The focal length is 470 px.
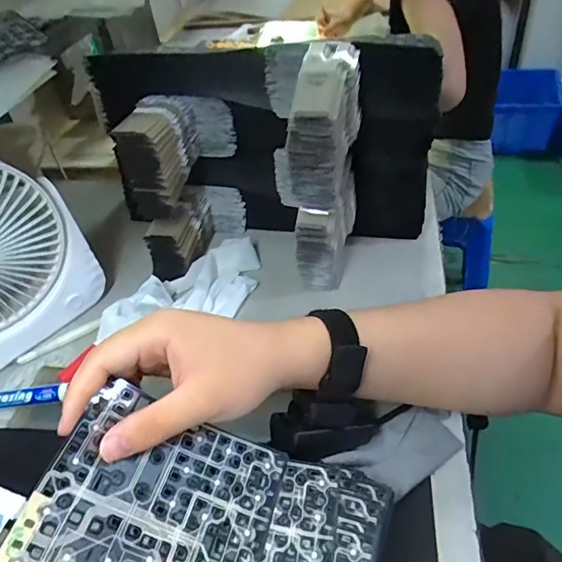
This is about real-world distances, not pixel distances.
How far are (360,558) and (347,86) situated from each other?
337 millimetres

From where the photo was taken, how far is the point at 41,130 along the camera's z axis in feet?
2.629

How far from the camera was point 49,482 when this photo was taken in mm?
234

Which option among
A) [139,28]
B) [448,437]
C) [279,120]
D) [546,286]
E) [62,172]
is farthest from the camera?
[546,286]

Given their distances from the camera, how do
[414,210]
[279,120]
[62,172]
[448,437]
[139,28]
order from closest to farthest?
1. [448,437]
2. [279,120]
3. [414,210]
4. [62,172]
5. [139,28]

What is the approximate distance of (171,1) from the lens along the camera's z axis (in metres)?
1.241

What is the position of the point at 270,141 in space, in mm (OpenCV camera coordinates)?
(-11, -144, 482)

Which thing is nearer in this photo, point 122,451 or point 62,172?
point 122,451

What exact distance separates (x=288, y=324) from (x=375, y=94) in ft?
0.788

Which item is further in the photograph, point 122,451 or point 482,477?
point 482,477

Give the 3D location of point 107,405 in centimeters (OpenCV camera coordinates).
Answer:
(-9.7, 7.0, 26.1)

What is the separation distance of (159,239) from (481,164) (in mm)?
930

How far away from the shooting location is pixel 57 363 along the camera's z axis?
1.505 ft

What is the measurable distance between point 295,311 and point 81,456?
0.919ft

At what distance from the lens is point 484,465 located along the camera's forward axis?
50.4cm

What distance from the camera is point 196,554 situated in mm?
244

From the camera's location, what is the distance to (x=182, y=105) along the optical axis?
1.530 ft

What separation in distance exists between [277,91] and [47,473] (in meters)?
0.359

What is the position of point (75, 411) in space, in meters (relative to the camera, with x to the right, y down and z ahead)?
(-0.110, 0.069, 0.249)

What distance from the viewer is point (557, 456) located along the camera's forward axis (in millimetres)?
467

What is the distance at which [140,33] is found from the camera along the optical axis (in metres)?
1.100

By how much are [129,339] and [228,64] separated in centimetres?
30.7

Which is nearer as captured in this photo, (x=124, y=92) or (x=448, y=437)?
(x=448, y=437)
